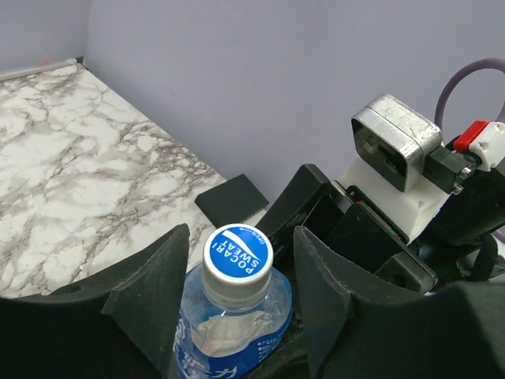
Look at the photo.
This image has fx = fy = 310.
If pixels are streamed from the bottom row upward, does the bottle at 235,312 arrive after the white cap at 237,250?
no
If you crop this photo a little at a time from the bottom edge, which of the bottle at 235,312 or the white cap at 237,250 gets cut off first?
the bottle
